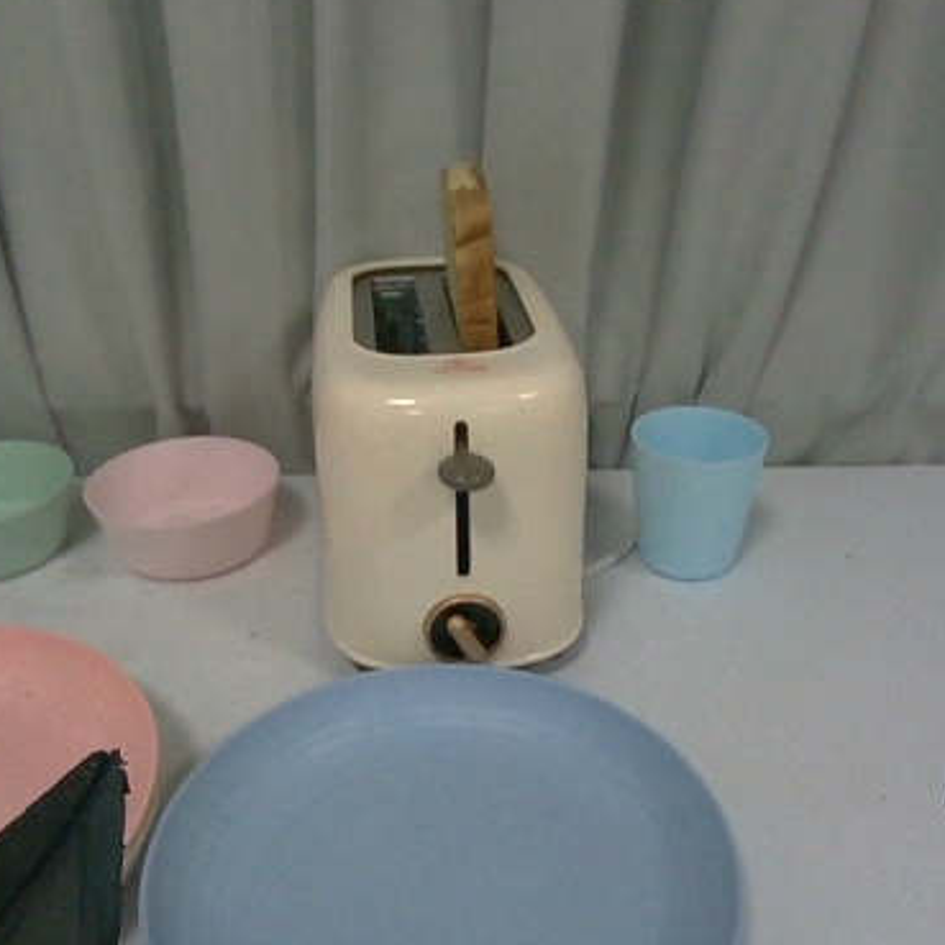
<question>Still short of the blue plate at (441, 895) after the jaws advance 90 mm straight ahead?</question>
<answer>yes</answer>
